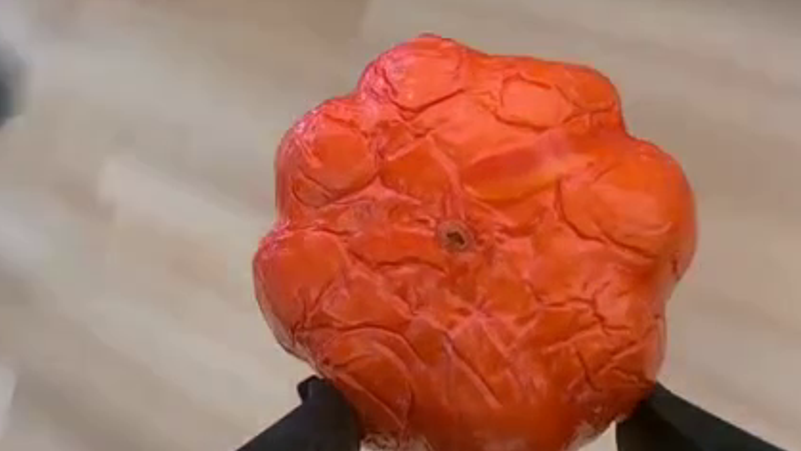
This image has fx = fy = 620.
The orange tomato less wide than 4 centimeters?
no
